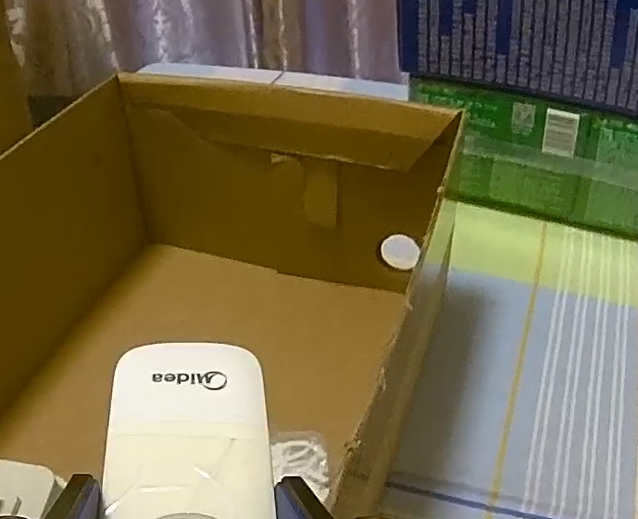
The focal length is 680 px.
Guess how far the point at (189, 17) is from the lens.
Somewhere near 158.0cm.
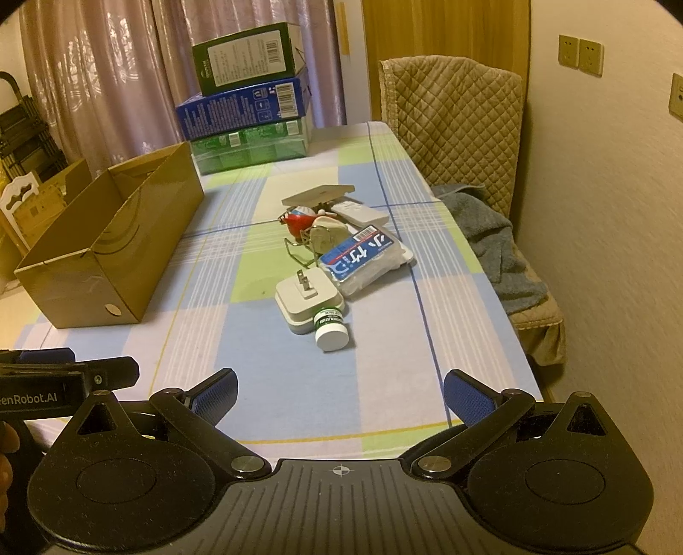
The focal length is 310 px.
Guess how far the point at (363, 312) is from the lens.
Somewhere near 34.4cm.
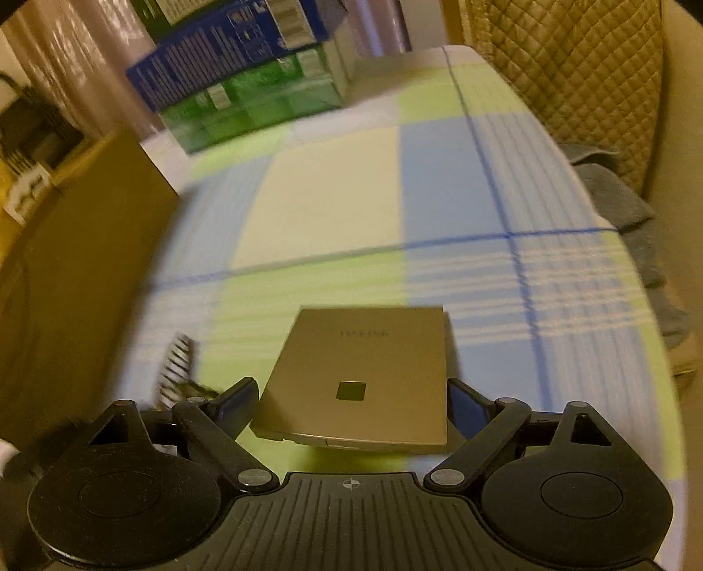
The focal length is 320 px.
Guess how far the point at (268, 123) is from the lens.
Somewhere near 38.7cm.
